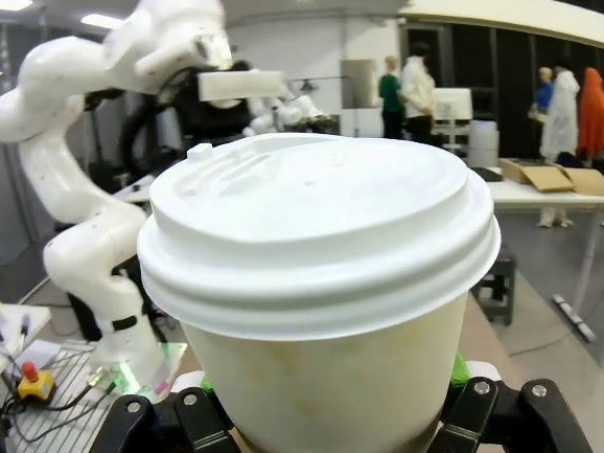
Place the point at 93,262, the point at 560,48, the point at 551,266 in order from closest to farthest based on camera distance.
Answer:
the point at 93,262 < the point at 551,266 < the point at 560,48

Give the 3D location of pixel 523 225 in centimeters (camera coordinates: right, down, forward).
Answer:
(230.8, -2.5, 352.5)

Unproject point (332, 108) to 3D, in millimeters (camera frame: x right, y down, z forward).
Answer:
(527, -2055, 6400)

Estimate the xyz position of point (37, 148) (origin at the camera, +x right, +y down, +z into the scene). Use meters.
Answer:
(-0.541, -0.163, 0.634)

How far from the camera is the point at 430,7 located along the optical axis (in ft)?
17.77

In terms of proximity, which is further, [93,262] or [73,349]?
[73,349]

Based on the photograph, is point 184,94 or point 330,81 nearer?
point 184,94

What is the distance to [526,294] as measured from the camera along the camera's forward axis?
2.33 m

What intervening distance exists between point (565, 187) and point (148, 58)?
1.79 metres

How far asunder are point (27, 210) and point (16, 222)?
27.7 cm

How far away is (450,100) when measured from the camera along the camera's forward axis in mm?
4709

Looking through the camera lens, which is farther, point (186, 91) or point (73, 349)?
point (73, 349)

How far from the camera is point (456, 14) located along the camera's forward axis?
539.6cm

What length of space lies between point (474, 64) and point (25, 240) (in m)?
7.33

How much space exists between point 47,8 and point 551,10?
25.083ft

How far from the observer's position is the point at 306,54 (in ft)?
20.06

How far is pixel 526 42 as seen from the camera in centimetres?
553.5

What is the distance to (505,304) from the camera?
6.926ft

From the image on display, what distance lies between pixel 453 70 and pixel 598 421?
613.1 centimetres

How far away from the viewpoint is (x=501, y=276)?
83.70 inches

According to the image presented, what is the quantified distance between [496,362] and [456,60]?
21.660 ft

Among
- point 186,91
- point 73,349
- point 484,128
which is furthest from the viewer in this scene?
point 484,128

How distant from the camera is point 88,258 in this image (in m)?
0.63
